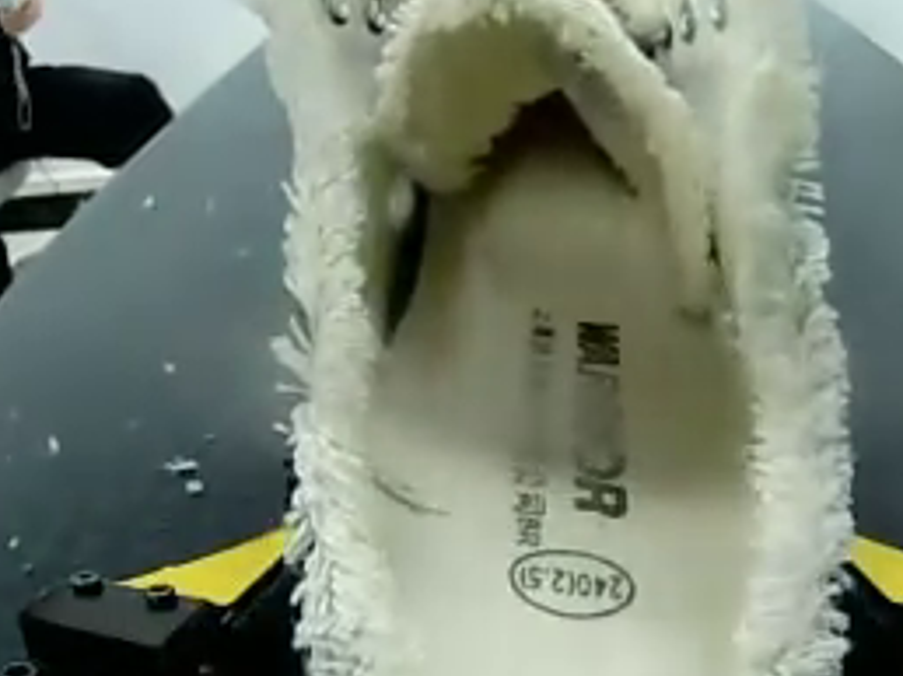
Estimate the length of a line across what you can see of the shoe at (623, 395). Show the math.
Actual span ≈ 6.9 cm
Endpoints: (292, 421), (844, 379)
Span in pixels = √((844 - 292)² + (421 - 379)²) = 554 px
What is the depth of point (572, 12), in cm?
11.3
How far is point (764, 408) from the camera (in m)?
0.088
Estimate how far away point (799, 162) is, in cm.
9.8
